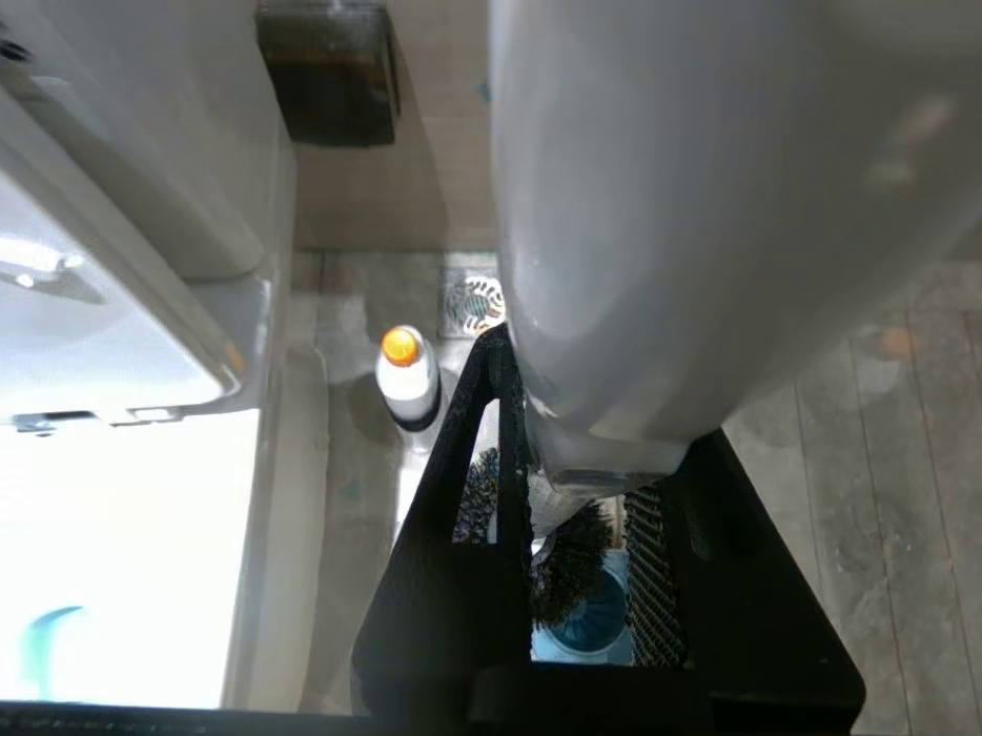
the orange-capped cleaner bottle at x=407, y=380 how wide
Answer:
Close to 2.3 inches.
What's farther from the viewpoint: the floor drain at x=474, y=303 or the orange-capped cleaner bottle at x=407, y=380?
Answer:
I think the floor drain.
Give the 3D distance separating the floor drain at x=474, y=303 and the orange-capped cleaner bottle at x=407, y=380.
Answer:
About 12.3 inches, straight-line.
